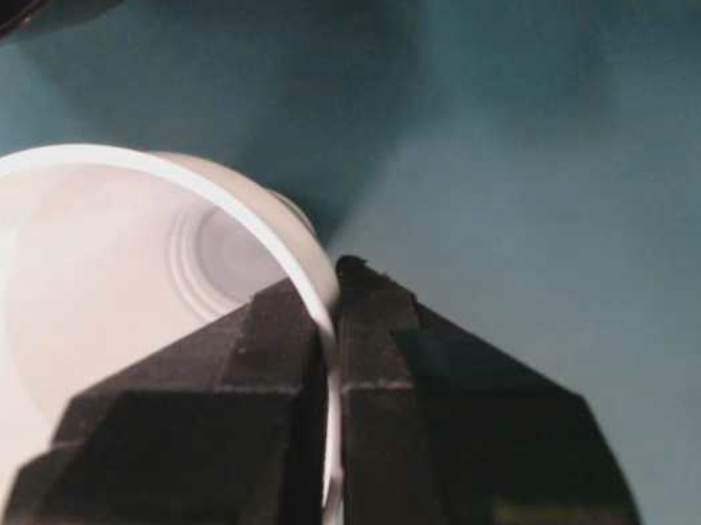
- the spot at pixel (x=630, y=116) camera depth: 19cm
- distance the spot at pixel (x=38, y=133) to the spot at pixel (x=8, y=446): 9cm
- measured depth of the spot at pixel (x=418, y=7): 18cm
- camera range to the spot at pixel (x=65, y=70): 19cm
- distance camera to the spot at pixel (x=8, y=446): 13cm
